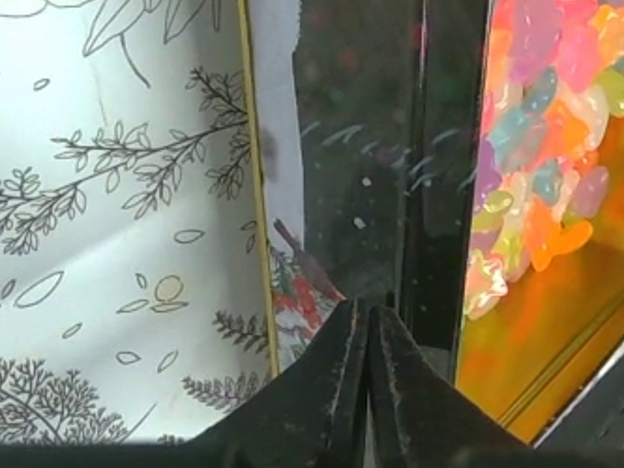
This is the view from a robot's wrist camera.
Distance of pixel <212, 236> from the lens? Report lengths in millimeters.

Roughly 184 mm

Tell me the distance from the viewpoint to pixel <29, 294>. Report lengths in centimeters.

Roughly 15.8 cm

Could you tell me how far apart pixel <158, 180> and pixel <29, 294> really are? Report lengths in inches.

Roughly 1.4 in

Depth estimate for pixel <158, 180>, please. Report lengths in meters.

Roughly 0.168 m

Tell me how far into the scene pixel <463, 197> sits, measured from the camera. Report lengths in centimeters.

Roughly 12.4 cm

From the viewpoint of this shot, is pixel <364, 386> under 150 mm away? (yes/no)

Yes

